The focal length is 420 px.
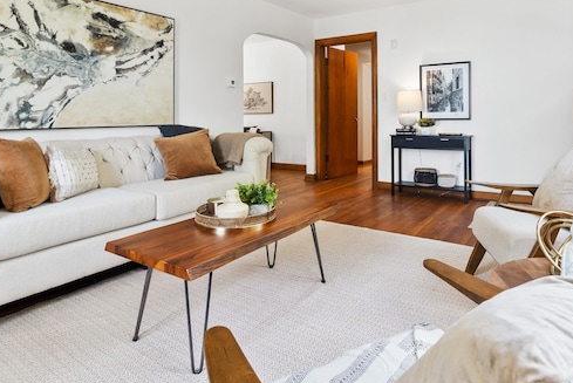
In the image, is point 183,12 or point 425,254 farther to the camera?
point 183,12

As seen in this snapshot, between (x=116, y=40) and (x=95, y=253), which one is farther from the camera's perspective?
(x=116, y=40)

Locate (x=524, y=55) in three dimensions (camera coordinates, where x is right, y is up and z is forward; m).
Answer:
(2.68, 1.53, 4.58)

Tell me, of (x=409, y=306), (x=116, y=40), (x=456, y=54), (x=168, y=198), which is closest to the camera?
(x=409, y=306)

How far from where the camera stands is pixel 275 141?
8.26 m

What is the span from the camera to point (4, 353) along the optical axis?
186 cm

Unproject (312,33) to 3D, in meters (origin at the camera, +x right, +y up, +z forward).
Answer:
(0.39, 2.34, 6.18)

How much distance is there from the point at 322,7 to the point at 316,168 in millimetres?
2309

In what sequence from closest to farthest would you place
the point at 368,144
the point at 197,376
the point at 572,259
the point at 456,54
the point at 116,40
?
the point at 572,259, the point at 197,376, the point at 116,40, the point at 456,54, the point at 368,144

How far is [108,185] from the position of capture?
3219mm

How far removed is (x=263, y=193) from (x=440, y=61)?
3.91 meters

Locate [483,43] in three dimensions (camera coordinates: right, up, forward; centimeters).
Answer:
(233, 174, 483)

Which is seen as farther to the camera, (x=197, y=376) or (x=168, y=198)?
(x=168, y=198)

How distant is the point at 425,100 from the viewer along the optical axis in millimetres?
5306

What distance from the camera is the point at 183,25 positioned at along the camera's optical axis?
421 centimetres

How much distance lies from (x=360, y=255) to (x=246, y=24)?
129 inches

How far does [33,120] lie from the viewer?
10.5ft

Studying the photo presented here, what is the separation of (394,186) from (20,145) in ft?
14.0

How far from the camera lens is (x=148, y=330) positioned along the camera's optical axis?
6.64 feet

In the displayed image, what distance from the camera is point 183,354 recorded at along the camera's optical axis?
182 centimetres

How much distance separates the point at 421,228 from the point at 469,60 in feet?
8.12

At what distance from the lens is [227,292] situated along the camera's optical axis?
2.44 metres

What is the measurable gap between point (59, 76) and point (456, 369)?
3650 millimetres
